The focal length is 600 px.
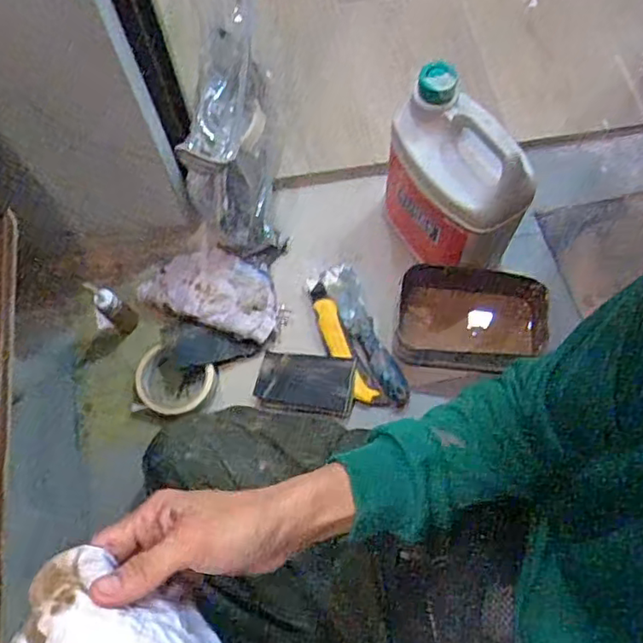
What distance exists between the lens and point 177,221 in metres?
0.799

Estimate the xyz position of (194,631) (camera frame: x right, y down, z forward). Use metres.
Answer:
(-0.078, 0.192, 0.372)

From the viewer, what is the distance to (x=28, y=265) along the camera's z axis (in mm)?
755

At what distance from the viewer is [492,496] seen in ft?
1.542

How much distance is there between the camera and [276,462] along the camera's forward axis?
0.598m

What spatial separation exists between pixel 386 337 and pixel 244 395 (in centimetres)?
19.6

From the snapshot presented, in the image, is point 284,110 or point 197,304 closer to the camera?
point 197,304

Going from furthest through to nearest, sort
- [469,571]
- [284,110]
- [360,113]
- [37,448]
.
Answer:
1. [360,113]
2. [284,110]
3. [37,448]
4. [469,571]

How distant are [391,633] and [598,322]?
0.943 ft

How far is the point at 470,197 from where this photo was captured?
0.635 m

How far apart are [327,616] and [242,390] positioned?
33.5cm

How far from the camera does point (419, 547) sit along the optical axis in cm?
47.9

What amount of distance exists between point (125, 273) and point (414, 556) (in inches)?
21.46

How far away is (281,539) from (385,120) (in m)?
0.907

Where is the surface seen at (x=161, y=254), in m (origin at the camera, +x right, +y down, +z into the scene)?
(-0.218, -0.091, 0.820)

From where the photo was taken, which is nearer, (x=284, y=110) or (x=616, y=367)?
(x=616, y=367)

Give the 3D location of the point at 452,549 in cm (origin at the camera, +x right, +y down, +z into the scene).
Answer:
(10.4, 18.1, 47.8)

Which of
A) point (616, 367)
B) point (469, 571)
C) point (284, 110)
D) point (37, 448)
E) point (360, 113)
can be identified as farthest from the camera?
point (360, 113)

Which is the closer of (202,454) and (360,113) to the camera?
(202,454)

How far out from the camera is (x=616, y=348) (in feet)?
1.395

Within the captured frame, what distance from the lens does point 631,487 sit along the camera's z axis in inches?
17.60

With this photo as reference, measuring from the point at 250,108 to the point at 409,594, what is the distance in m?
0.663

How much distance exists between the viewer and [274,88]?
0.912 meters
